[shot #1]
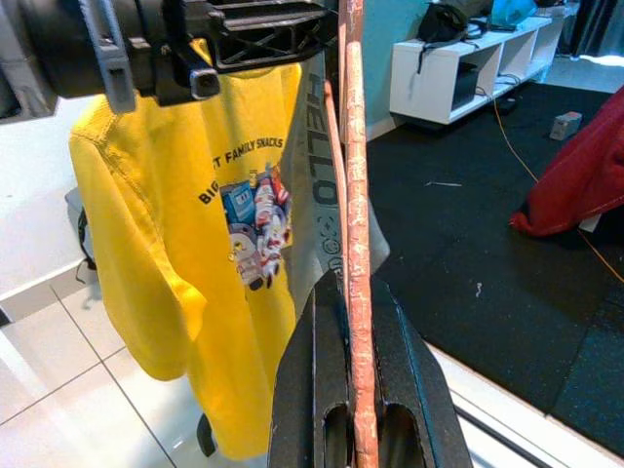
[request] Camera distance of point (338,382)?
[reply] 6.8cm.
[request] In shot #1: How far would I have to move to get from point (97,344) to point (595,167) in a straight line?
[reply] 149.0cm.
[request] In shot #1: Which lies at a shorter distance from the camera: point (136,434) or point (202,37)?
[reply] Point (202,37).
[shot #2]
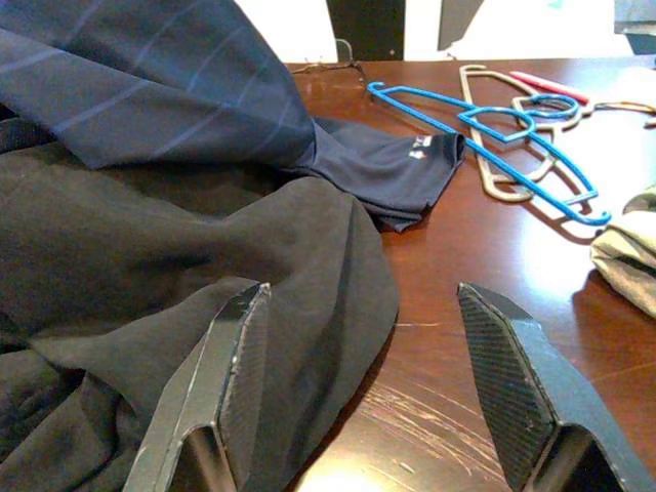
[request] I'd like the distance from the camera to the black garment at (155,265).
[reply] 18.0cm.
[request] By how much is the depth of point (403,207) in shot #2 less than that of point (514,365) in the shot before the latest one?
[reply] 63.8cm.
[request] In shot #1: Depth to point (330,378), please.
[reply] 6.9cm.
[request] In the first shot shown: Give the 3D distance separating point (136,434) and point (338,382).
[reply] 104.0cm.
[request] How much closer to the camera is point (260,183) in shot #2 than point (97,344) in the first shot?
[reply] 85.6cm.
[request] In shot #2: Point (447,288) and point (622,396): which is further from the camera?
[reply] Point (447,288).
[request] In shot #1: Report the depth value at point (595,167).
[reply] 112.5cm.
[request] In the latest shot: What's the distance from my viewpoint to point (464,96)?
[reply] 51.3cm.
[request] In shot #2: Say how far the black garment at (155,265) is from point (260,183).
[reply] 9.4cm.
